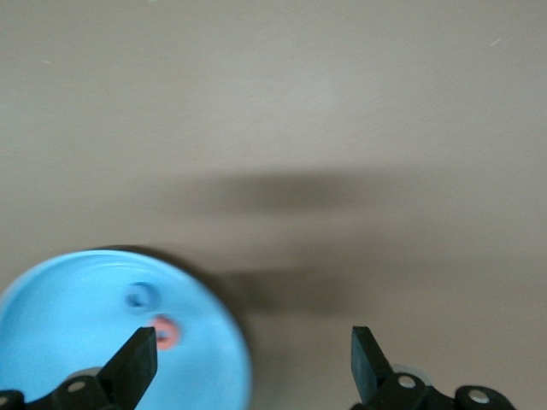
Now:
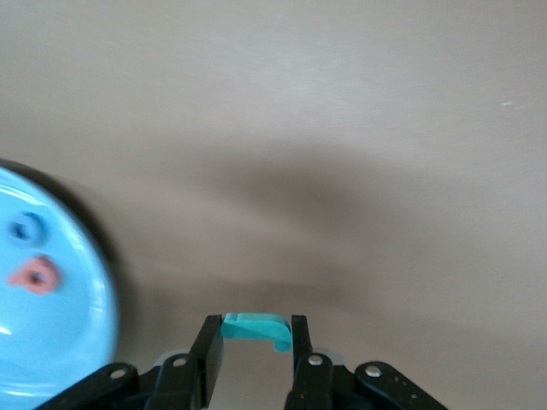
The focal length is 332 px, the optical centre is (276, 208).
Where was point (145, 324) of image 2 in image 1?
[264, 346]
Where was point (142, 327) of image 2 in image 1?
[262, 350]
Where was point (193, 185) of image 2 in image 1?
[269, 209]
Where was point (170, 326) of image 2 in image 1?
[286, 340]
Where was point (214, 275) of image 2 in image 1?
[311, 280]
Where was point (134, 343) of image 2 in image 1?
[259, 367]
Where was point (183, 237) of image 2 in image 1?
[274, 257]
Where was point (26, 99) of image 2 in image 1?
[110, 188]
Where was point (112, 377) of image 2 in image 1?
on the gripper
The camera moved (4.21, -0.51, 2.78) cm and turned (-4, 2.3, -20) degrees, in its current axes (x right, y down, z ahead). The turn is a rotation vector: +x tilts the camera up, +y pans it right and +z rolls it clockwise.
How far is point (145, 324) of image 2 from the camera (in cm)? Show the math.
Same point in image 1: (264, 346)
Lens distortion: small
Corrected for the turn = (264, 346) rotated by (4, -2.3, 20) degrees = (210, 306)
Parallax in x = 210 - 145 = 65 px
Pixels from centre = 210 - 276 = -66 px
Depth = (focal length * move right - pixels from centre * move ahead) / parallax = (332 * 4.21 - (-66) * 2.78) / 65 = (1397.72 - (-183.48)) / 65 = 1581.2 / 65 = 24.3 cm
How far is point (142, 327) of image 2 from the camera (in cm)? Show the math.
Same point in image 1: (262, 350)
Lens distortion: small
Corrected for the turn = (262, 350) rotated by (4, -2.3, 20) degrees = (207, 309)
Parallax in x = 207 - 142 = 65 px
Pixels from centre = 207 - 276 = -69 px
Depth = (focal length * move right - pixels from centre * move ahead) / parallax = (332 * 4.21 - (-69) * 2.78) / 65 = (1397.72 - (-191.82)) / 65 = 1589.54 / 65 = 24.5 cm
